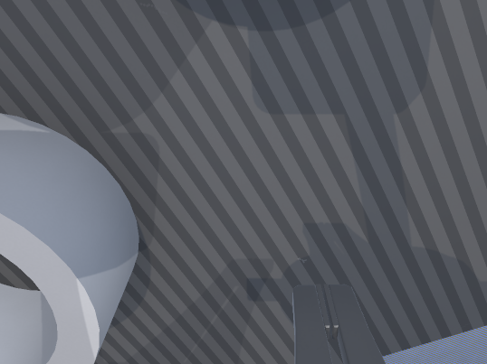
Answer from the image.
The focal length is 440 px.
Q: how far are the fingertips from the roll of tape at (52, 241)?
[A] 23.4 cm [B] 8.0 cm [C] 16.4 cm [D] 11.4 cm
B
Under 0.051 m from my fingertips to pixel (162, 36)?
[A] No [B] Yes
A
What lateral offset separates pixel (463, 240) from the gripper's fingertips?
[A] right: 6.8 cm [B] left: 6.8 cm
A
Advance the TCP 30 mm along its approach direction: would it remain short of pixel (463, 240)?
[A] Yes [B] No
A
